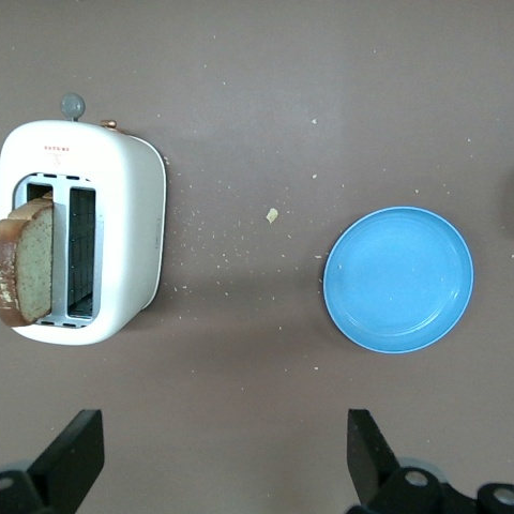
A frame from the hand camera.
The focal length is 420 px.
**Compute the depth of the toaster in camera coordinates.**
15.2 inches

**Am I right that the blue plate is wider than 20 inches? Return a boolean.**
false

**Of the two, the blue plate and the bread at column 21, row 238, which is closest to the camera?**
the bread

